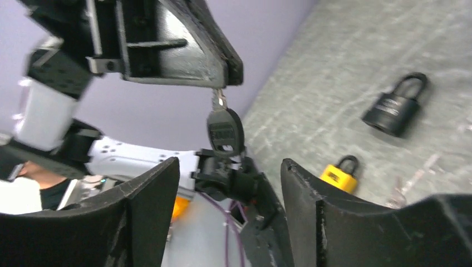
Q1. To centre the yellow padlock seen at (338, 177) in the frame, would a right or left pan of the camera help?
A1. right

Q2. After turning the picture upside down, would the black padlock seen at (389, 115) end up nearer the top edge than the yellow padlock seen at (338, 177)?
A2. no

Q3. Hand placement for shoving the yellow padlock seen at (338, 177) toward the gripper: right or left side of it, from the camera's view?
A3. right

